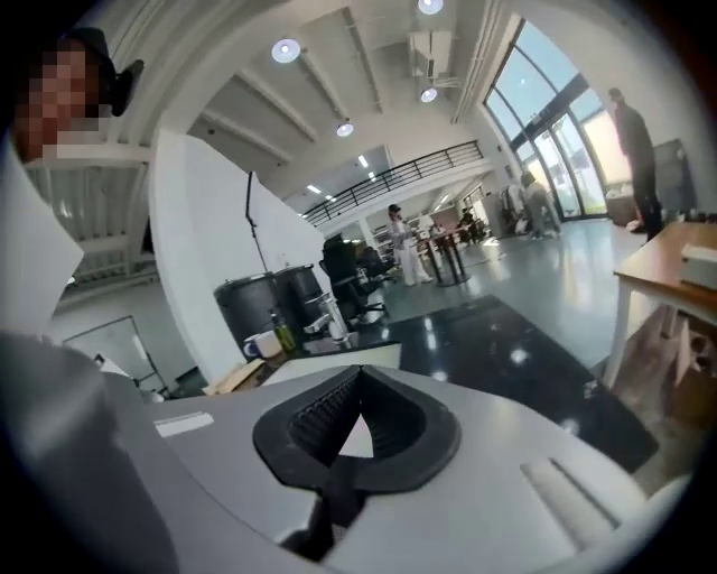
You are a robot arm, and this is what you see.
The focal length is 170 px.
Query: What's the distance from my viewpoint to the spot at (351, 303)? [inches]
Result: The spot at (351, 303) sits about 60.0 inches away.
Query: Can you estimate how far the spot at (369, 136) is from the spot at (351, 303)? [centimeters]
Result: Around 541.1 centimeters, point to point.
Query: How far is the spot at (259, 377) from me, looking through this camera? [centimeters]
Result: I'd say 47.4 centimeters.
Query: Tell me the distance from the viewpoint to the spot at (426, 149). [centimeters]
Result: About 427.0 centimeters from the camera.
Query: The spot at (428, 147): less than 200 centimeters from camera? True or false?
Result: false
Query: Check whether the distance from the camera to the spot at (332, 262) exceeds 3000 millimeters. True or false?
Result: false
